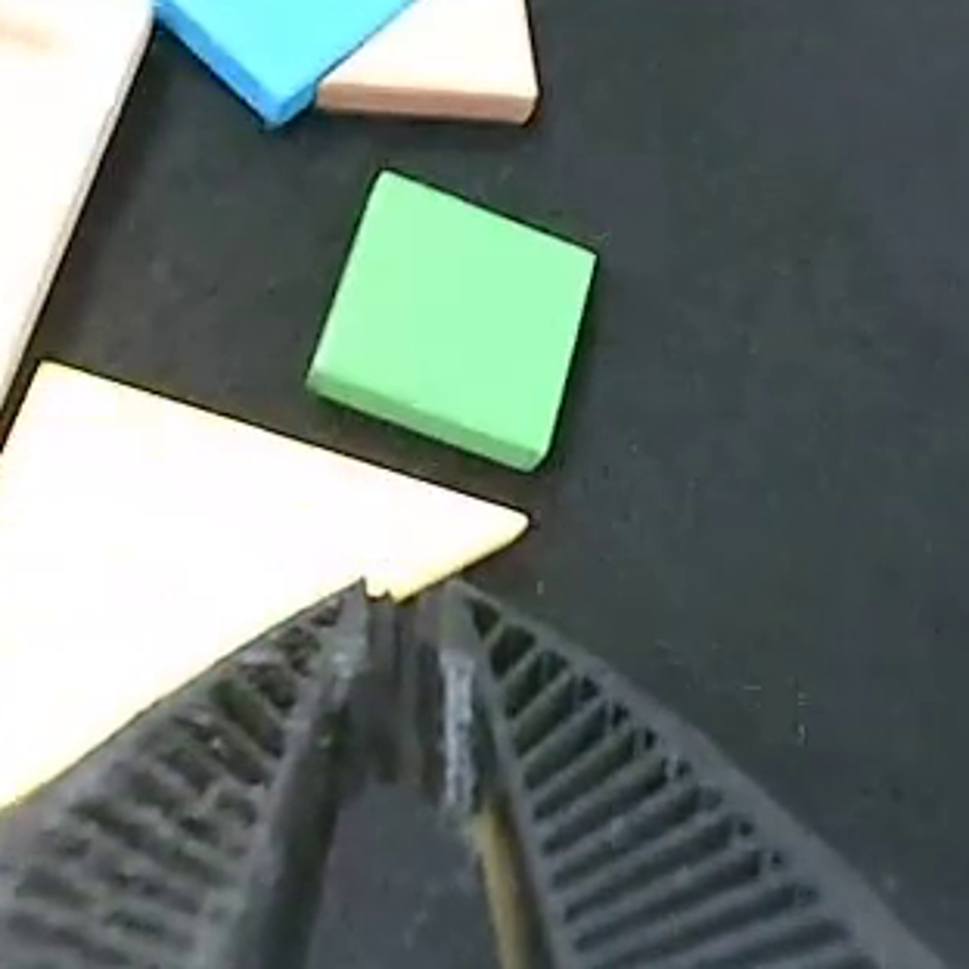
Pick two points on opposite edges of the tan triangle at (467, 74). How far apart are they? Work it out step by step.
Physical size: about 2.3 cm
Edge pixels: (410, 8), (509, 124)
Size in the image = sqrt((509 - 410)^2 + (124 - 8)^2) = 153 px
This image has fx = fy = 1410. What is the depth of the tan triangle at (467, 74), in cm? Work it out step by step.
Distance from the camera = focal length * physical size / size in the image = 1410 * 2.3 / 153 = 21.2 cm
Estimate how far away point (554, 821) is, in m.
0.099
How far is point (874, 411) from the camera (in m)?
0.219
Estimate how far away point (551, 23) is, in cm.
22.9
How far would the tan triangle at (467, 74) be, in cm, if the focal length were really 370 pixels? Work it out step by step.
Distance from the camera = focal length * physical size / size in the image = 370 * 2.3 / 153 = 5.6 cm
